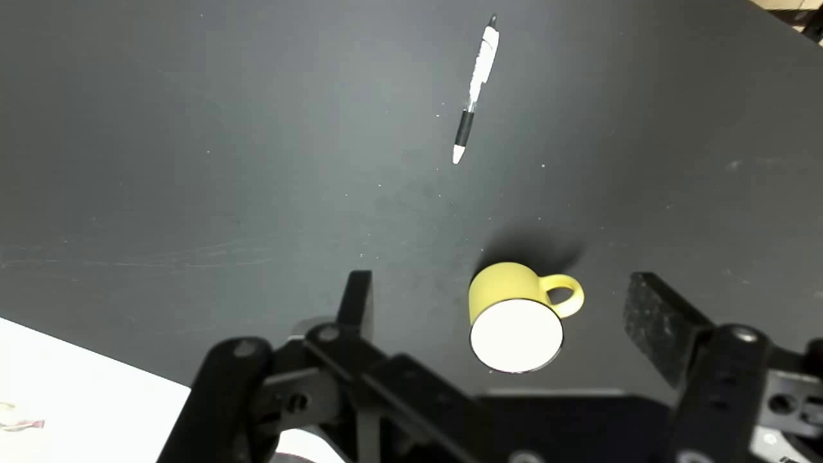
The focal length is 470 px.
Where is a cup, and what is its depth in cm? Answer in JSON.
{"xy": [515, 336], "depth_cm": 48.3}
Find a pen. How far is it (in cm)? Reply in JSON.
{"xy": [484, 62], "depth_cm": 44.5}
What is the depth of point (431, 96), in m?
0.463
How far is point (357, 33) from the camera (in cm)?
44.1
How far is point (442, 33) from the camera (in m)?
0.438
